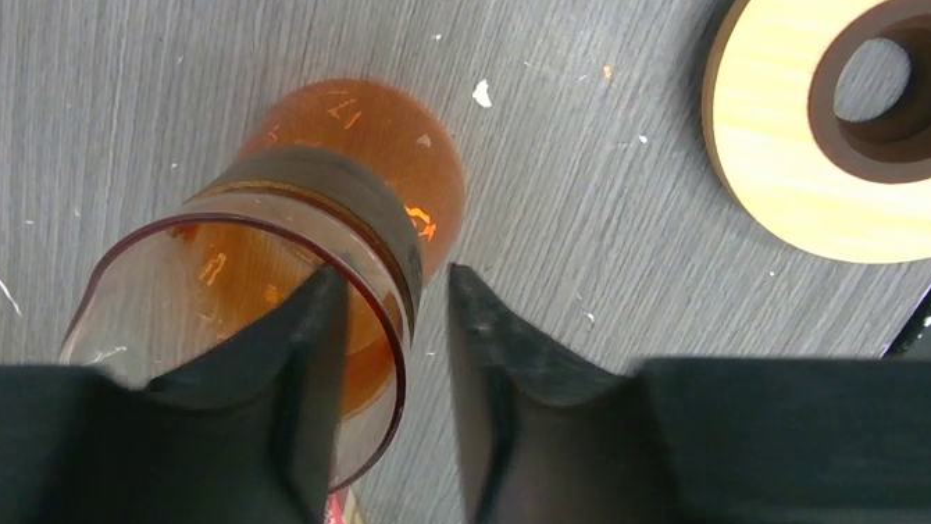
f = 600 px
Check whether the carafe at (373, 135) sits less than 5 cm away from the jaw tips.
nope

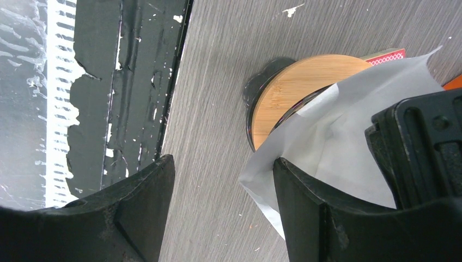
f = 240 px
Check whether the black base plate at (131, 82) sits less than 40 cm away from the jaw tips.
yep

